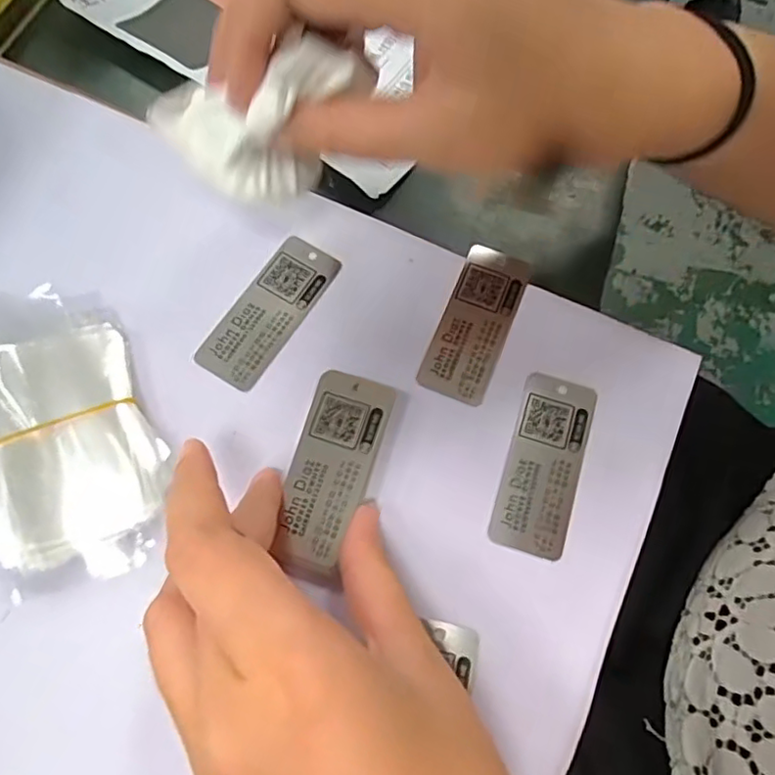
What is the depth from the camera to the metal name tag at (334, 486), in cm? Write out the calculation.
Opposite edges: (360, 377), (296, 568)
Actual size parallel to the image plane ≈ 7.4 cm
Size in the image = √((360 - 296)² + (568 - 377)²) = 201 px
Focal length ≈ 610 px
Distance from the camera = focal length × actual size / size in the image = 610 × 7.4 / 201 = 22.5 cm
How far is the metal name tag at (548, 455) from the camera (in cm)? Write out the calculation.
Opposite edges: (566, 380), (522, 552)
Actual size parallel to the image plane ≈ 6.8 cm
Size in the image = √((566 - 522)² + (552 - 380)²) = 178 px
Distance from the camera = focal length × actual size / size in the image = 610 × 6.8 / 178 = 23.3 cm
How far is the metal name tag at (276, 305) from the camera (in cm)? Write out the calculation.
Opposite edges: (316, 247), (217, 377)
Actual size parallel to the image plane ≈ 6.7 cm
Size in the image = √((316 - 217)² + (377 - 247)²) = 163 px
Distance from the camera = focal length × actual size / size in the image = 610 × 6.7 / 163 = 25.1 cm
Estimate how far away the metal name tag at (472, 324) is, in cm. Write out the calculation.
Opposite edges: (503, 254), (447, 396)
Actual size parallel to the image plane ≈ 6.3 cm
Size in the image = √((503 - 447)² + (396 - 254)²) = 153 px
Distance from the camera = focal length × actual size / size in the image = 610 × 6.3 / 153 = 25.1 cm
